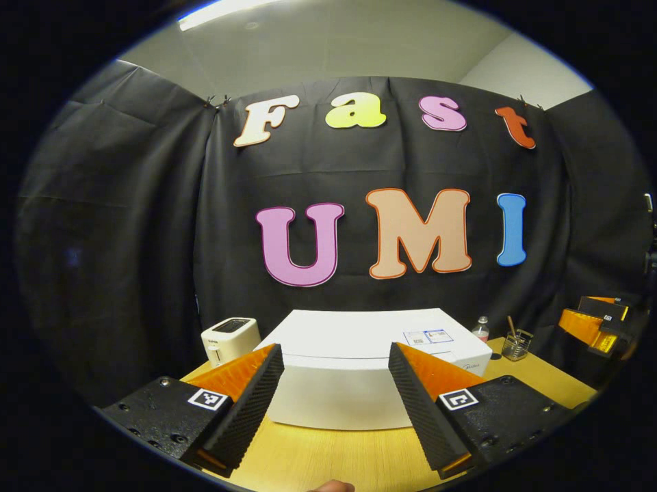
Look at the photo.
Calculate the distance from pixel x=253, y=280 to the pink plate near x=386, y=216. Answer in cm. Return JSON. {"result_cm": null}
